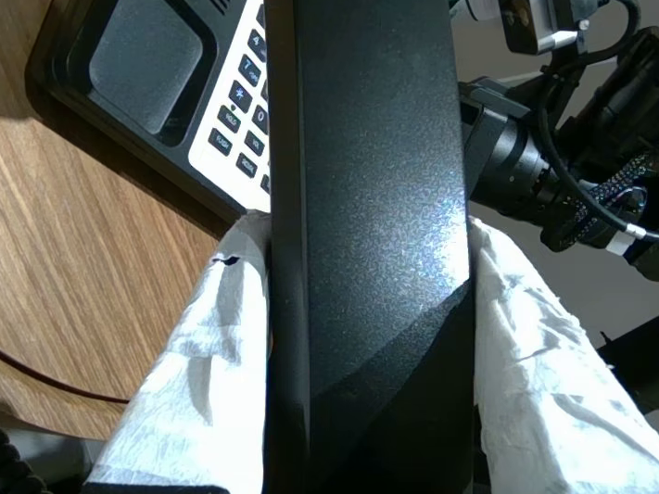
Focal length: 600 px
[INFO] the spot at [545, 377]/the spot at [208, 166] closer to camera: spot at [545, 377]
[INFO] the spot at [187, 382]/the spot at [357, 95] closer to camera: spot at [187, 382]
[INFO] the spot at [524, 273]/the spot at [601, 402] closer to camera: spot at [601, 402]
